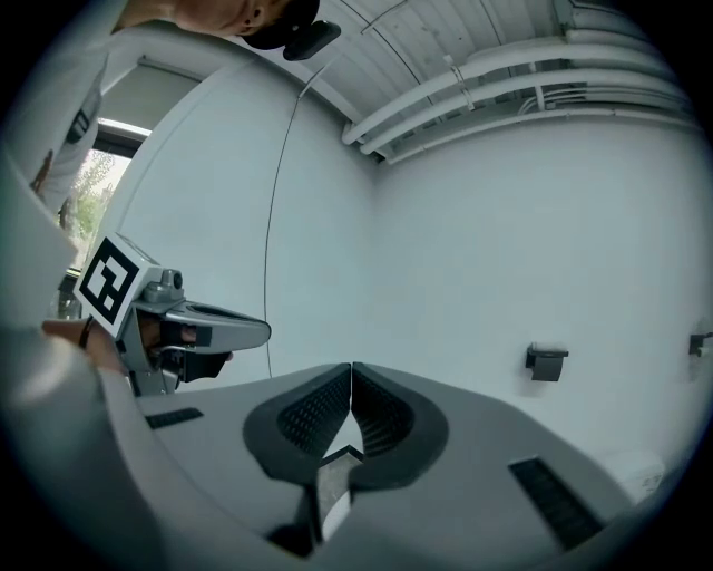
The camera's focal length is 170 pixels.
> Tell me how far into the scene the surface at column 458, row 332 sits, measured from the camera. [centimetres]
81.3
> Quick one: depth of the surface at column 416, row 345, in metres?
0.963
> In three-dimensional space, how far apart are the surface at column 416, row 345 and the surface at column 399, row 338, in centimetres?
12.4
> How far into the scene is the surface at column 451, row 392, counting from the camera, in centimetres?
6.4
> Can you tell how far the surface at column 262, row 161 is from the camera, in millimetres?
731
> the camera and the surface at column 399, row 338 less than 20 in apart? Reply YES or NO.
NO
